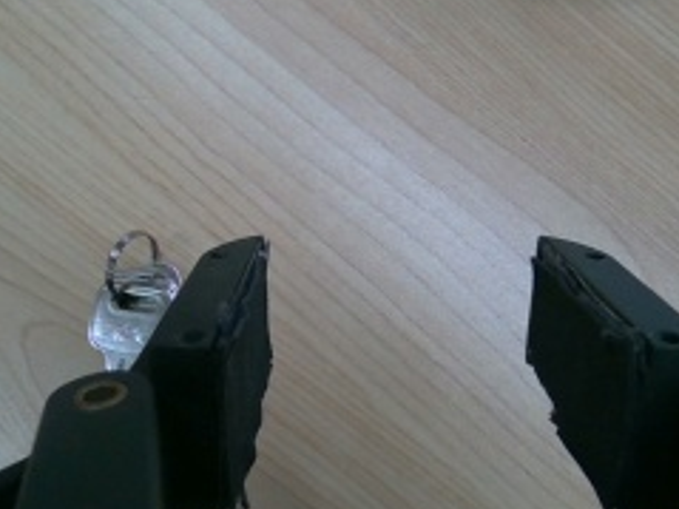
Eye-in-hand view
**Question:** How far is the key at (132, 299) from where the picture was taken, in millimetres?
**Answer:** 176 millimetres

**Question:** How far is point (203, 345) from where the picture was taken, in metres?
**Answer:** 0.072 metres

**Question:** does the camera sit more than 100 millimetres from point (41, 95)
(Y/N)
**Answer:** Y

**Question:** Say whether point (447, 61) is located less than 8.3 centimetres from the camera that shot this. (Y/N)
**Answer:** N

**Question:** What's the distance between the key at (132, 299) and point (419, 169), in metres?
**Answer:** 0.093 metres

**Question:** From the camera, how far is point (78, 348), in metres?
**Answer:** 0.183 metres

